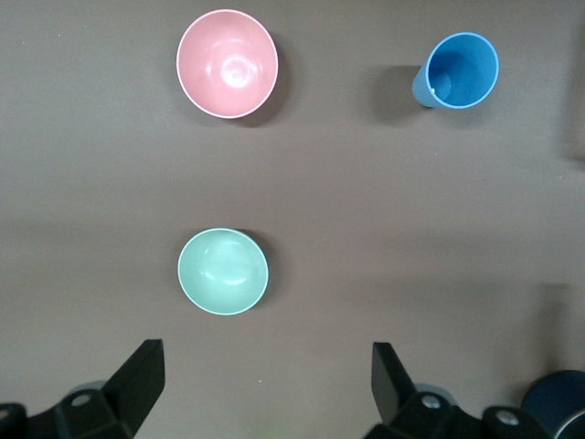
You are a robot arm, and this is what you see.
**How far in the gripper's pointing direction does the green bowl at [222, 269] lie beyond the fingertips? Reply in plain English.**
The green bowl is 39.9 centimetres ahead.

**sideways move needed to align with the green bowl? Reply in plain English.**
Should be 10.1 centimetres to the left.

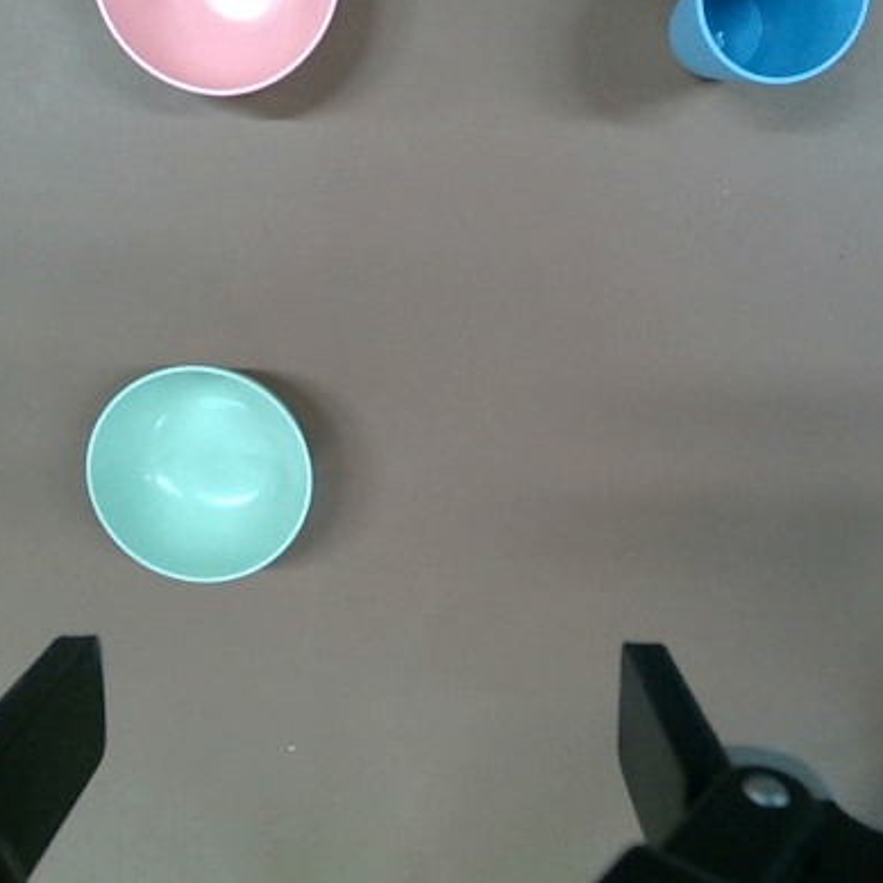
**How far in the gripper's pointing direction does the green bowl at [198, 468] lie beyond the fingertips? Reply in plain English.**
The green bowl is 39.9 centimetres ahead.

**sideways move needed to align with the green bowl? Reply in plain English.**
Should be 13.3 centimetres to the left.

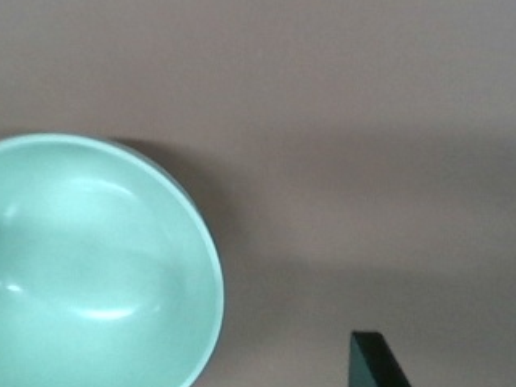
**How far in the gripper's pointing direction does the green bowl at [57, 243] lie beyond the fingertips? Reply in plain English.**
The green bowl is 14.0 centimetres ahead.

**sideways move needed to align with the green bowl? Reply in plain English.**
Should be 6.4 centimetres to the left.

